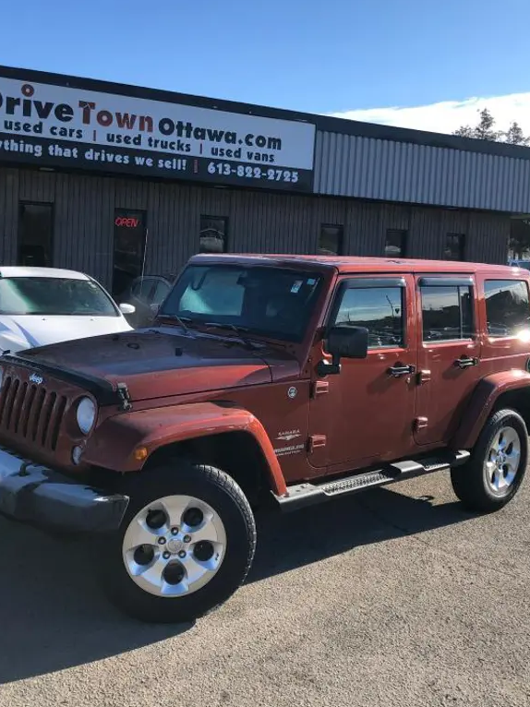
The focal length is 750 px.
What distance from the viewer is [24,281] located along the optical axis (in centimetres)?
962

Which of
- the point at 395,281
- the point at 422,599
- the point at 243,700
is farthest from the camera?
the point at 395,281

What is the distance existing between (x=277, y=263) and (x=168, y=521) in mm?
1879

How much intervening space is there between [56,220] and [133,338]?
410 inches

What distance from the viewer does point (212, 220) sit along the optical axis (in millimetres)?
16128

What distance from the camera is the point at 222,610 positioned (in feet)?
13.3

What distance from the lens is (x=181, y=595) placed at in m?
3.81

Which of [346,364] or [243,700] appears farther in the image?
[346,364]

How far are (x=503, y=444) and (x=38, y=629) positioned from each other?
3.69m

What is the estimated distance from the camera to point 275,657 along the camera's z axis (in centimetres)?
361

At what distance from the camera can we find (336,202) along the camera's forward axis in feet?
57.6

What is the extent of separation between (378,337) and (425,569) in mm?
1471

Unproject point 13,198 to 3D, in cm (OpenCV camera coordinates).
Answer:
(-474, -292, 1395)

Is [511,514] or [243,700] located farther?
[511,514]

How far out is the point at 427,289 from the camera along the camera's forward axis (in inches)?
209

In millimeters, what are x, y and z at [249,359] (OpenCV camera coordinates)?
(-87, 32, 4276)

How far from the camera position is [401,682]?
347cm

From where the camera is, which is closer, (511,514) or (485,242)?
(511,514)

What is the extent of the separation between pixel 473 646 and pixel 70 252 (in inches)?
486

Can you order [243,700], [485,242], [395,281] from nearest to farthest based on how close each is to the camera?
[243,700] → [395,281] → [485,242]

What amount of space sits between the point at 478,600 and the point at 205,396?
6.41 ft

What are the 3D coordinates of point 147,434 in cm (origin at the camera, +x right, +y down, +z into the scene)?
(-55, 38, 355)

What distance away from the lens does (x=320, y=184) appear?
15.8m
